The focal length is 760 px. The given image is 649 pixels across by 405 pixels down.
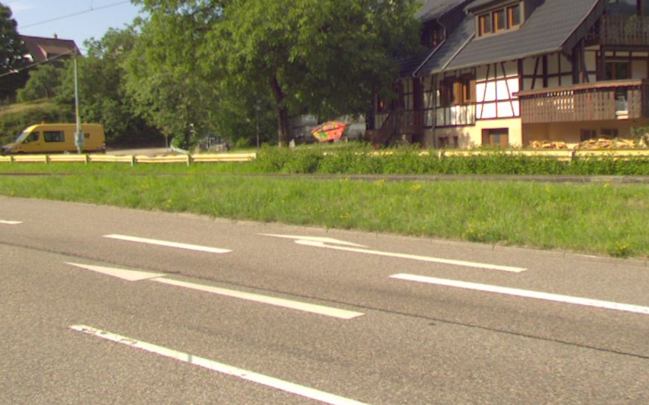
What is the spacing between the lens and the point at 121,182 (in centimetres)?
1707

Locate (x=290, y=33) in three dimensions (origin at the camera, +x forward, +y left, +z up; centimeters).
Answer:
(3187, 145, 698)

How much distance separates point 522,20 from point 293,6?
370 inches

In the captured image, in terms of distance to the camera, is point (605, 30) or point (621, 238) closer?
point (621, 238)

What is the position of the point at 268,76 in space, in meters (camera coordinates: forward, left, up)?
(40.09, 3.00, 6.52)

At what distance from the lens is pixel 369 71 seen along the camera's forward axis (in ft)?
123

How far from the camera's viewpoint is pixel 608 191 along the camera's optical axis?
415 inches

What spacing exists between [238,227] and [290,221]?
927 mm

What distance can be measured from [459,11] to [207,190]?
25.9 metres

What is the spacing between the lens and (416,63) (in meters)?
37.1

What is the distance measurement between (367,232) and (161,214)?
4.29 m

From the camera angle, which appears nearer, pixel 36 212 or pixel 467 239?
pixel 467 239

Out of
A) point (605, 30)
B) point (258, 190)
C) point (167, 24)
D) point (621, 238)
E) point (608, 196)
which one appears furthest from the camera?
point (167, 24)

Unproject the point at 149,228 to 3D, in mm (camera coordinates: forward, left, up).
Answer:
(11229, 2577, -362)

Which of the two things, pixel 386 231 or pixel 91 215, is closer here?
pixel 386 231

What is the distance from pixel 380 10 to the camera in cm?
3483

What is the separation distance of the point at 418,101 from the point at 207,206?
85.7 ft

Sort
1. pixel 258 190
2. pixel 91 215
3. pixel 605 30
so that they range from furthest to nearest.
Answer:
1. pixel 605 30
2. pixel 258 190
3. pixel 91 215

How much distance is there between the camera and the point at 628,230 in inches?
361

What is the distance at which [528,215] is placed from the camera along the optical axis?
34.2ft

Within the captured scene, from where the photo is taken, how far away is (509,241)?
9.57m

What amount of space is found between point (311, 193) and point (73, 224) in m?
3.91

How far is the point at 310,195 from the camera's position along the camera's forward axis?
1306cm
